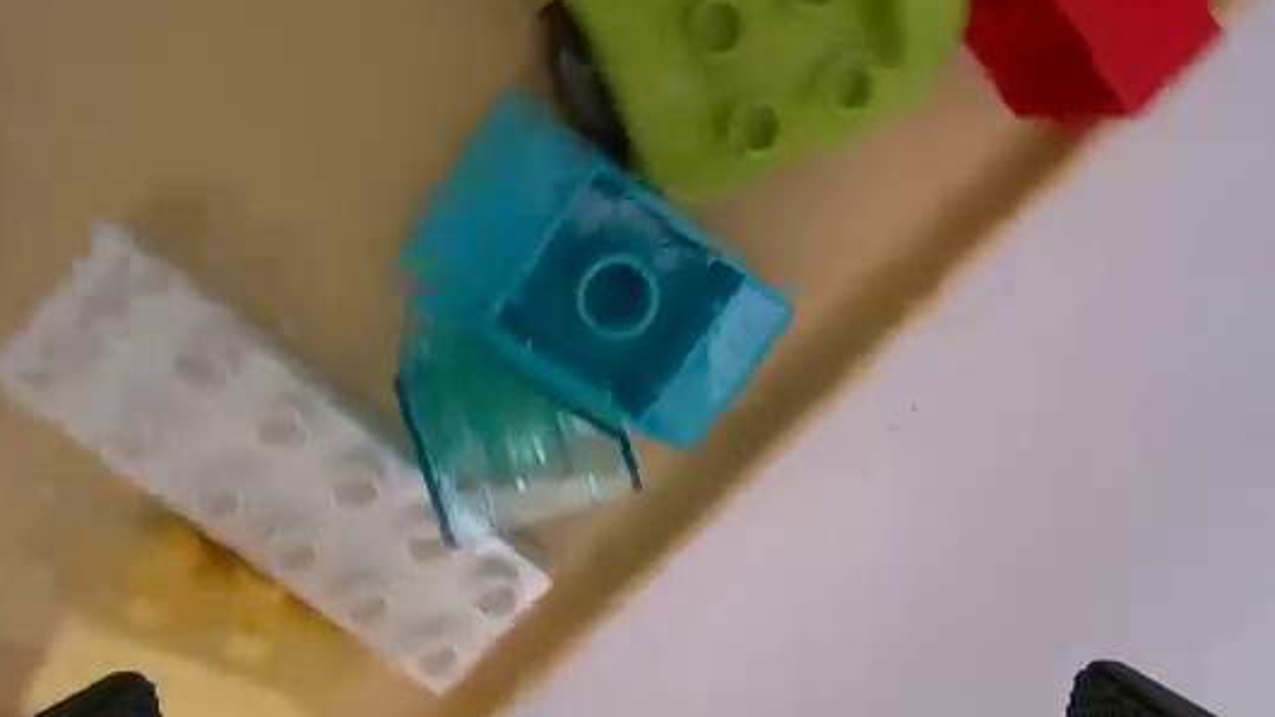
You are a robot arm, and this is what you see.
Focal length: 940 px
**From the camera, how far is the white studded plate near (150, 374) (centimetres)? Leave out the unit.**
15.4

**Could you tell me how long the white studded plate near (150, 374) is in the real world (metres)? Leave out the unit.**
0.096

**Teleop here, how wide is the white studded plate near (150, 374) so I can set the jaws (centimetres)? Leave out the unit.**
3.2

